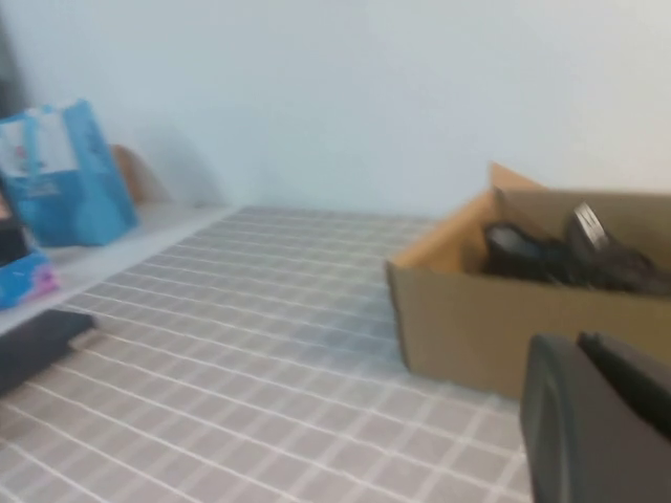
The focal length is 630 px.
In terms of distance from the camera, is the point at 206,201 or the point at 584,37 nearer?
the point at 584,37

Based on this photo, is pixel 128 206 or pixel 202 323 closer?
pixel 202 323

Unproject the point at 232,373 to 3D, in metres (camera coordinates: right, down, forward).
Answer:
(-0.105, 0.128, 0.705)

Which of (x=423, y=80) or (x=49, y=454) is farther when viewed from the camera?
(x=423, y=80)

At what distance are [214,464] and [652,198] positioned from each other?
1.579ft

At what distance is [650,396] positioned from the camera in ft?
0.306

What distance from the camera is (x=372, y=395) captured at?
61.2 cm

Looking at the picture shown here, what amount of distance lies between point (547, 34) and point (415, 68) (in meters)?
0.198

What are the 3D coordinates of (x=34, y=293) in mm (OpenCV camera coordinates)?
(-490, 59, 1067)

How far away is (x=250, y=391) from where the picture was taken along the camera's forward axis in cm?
66.3

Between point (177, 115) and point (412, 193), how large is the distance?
56.8 cm

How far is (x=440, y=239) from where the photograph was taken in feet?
2.143

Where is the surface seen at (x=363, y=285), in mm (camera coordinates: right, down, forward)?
(50, 36, 844)

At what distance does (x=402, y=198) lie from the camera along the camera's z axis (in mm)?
1051

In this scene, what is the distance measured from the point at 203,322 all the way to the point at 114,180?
58.4 centimetres

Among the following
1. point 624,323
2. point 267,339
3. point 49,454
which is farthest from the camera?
point 267,339

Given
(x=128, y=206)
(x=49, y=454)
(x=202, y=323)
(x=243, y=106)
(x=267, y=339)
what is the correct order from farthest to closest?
(x=128, y=206), (x=243, y=106), (x=202, y=323), (x=267, y=339), (x=49, y=454)

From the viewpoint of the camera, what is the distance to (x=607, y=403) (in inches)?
3.61

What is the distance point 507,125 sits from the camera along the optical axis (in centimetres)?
88.2

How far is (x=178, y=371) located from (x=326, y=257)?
12.48 inches

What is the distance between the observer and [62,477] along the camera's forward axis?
59.5 centimetres

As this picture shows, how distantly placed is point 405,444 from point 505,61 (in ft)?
1.802

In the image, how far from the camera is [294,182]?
119.5 cm
